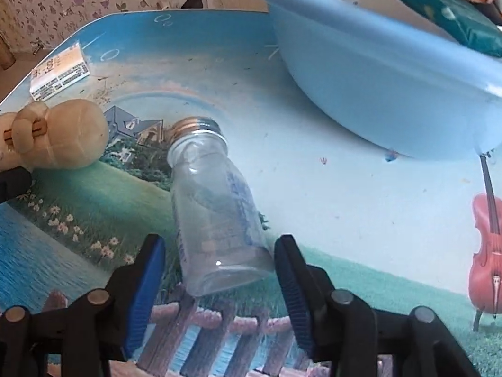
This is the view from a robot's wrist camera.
The bottle at 224,252 — depth?
[A] 10.4 cm
[B] 6.5 cm
[C] 2.5 cm
[D] 4.1 cm
=> [A]
Can I get the width of the bottle at 224,252?
[A] 7.5 cm
[B] 5.1 cm
[C] 11.2 cm
[D] 3.4 cm
=> [D]
